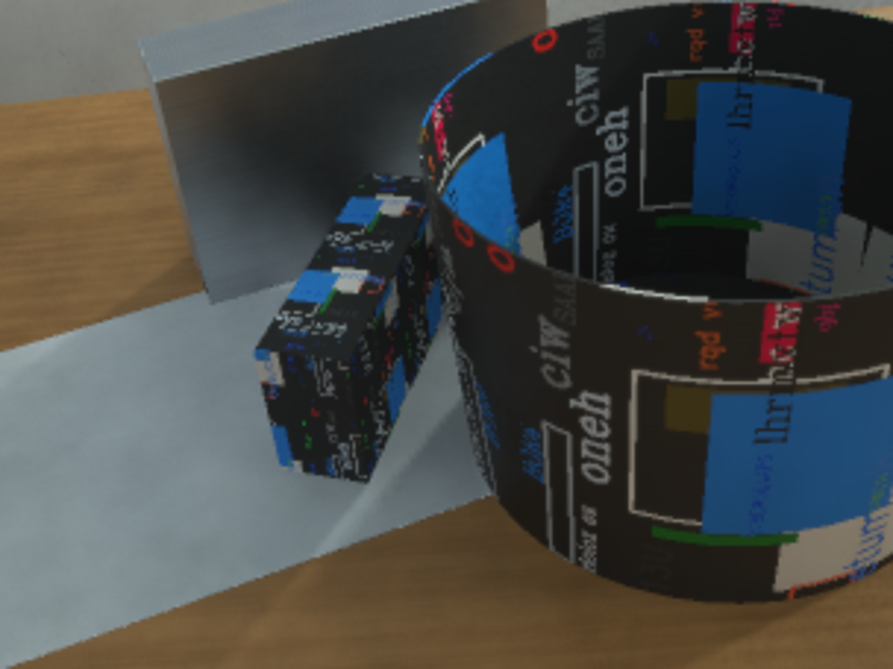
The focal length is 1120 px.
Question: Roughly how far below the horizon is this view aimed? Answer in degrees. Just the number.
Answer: 39

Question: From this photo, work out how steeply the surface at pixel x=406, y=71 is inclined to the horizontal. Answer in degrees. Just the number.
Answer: 90

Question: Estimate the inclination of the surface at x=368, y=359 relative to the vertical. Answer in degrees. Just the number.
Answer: 1

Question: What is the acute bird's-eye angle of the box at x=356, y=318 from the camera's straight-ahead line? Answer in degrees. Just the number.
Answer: 19

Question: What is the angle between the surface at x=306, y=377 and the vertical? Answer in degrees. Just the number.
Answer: 0

